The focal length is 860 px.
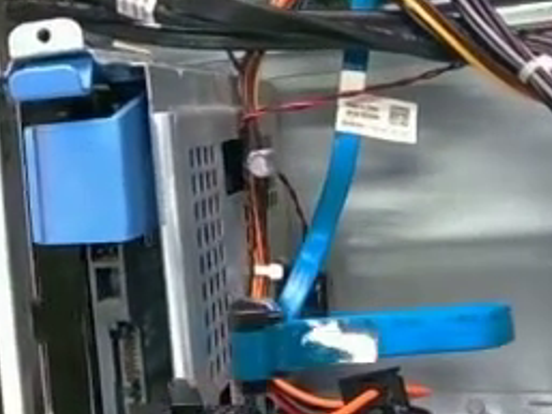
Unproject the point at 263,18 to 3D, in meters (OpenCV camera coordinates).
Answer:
(-0.004, -0.054, 0.244)

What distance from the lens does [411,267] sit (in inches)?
13.01

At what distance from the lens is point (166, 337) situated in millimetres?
195

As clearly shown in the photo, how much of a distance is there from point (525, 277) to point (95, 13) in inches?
7.02

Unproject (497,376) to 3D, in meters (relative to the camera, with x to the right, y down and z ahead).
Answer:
(0.078, 0.060, 0.330)

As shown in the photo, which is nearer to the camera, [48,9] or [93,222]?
[93,222]

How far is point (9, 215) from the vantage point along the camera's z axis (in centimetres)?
18.7

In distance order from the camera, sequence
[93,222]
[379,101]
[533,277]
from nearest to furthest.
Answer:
[93,222] < [379,101] < [533,277]

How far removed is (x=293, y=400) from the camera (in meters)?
0.231

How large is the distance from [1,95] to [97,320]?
5.5 centimetres

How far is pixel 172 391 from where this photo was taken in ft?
0.553

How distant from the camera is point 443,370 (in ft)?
1.094

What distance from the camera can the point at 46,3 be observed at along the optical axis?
10.76 inches

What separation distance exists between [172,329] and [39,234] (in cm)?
3.6

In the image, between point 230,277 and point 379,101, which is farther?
point 379,101

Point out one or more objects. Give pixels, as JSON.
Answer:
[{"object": "blue data cable", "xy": [368, 342]}]

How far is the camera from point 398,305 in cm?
33.3

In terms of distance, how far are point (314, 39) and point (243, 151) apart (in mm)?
39
